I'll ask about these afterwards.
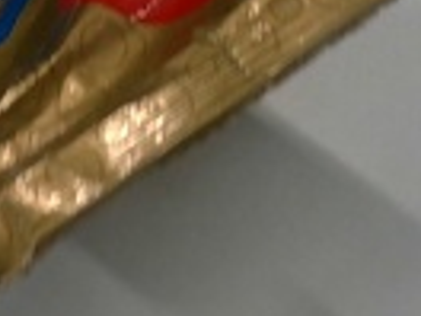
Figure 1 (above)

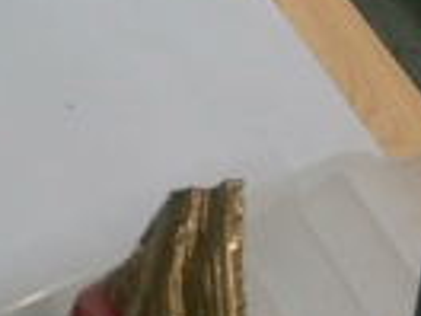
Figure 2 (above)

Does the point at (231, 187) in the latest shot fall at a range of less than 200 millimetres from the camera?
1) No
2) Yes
2
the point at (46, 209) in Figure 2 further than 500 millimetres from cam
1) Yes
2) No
2
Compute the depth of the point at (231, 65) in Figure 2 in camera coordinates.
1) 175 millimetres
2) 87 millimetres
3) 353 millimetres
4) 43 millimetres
3
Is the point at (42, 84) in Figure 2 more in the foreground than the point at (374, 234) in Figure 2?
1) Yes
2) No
2
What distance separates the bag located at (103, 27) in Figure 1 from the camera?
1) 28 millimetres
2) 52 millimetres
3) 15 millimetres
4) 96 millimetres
4
